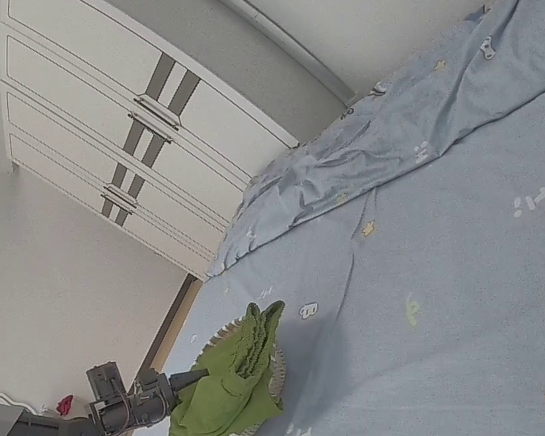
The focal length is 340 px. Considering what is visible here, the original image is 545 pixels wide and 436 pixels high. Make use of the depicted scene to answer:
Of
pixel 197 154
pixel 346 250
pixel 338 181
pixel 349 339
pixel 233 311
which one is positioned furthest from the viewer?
pixel 197 154

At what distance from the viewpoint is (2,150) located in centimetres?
306.6

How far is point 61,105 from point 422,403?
201.7cm

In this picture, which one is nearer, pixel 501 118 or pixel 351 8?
pixel 501 118

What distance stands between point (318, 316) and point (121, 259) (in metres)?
3.38

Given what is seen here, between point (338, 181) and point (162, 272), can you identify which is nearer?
point (338, 181)

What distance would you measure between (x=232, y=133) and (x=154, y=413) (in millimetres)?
1224

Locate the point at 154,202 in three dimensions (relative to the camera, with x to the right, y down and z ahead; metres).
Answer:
(-0.719, -0.111, 2.068)

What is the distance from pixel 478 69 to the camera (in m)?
0.55

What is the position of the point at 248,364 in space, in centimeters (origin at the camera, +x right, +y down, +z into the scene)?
(-3.2, 19.8, 43.6)

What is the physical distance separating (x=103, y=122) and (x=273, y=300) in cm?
142.3

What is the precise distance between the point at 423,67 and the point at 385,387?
684 mm

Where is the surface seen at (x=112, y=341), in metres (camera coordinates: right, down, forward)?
(-1.632, 1.198, 3.097)

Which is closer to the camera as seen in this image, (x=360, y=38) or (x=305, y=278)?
(x=305, y=278)

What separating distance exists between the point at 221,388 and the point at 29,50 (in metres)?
1.83

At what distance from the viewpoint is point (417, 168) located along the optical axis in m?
0.63

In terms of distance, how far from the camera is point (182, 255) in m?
2.46

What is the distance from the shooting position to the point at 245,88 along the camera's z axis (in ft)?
4.52

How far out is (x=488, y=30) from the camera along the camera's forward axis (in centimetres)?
57.3

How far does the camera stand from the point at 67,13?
1231 millimetres

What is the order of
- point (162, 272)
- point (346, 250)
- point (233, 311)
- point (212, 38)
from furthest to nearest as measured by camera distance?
point (162, 272), point (212, 38), point (233, 311), point (346, 250)

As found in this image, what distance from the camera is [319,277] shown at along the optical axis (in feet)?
2.20

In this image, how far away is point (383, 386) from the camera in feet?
1.21
